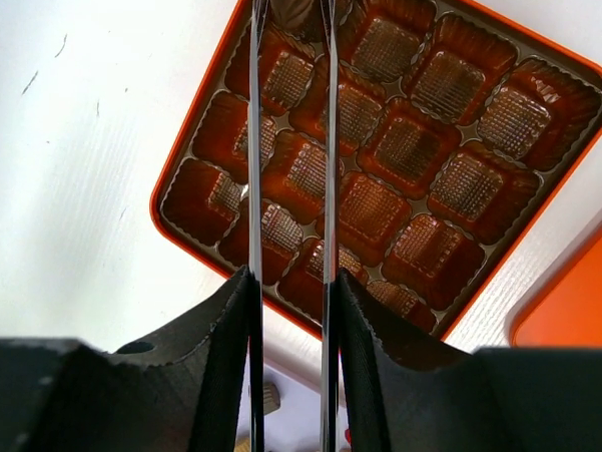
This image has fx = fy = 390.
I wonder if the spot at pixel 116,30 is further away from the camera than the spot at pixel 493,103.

Yes

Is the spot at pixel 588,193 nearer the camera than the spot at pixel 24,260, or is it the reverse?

The spot at pixel 588,193

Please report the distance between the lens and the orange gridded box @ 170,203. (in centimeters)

Approx. 23.9cm

